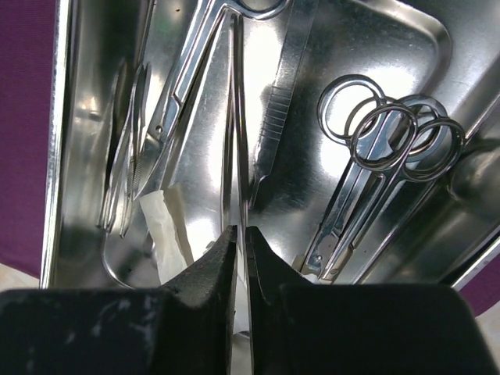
How far laterally do the gripper fingers have to travel to be aligned with the thin steel scissors at pixel column 393, row 168? -> 0.067 m right
distance camera the thin steel scissors at pixel column 393, row 168 -> 0.135 m
